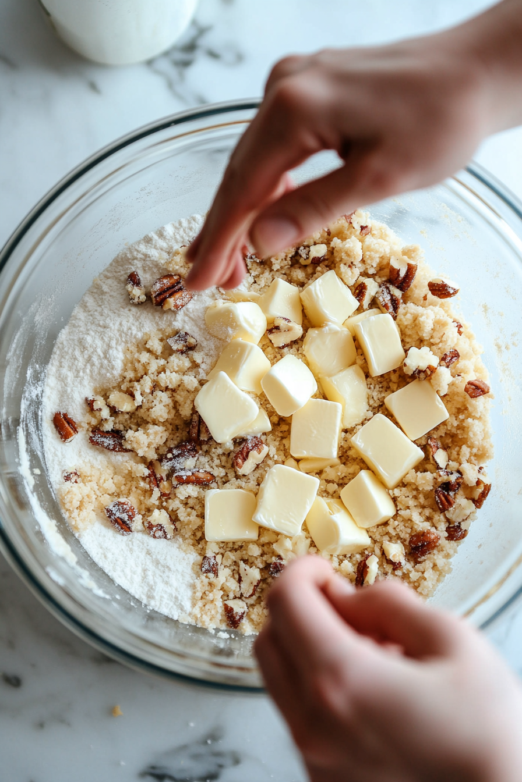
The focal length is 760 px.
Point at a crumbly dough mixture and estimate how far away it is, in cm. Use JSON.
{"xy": [189, 376], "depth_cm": 33.8}
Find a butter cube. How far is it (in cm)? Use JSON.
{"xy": [285, 500], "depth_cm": 32.2}
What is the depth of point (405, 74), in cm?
23.1
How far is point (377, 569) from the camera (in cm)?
32.8
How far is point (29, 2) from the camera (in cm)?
38.0
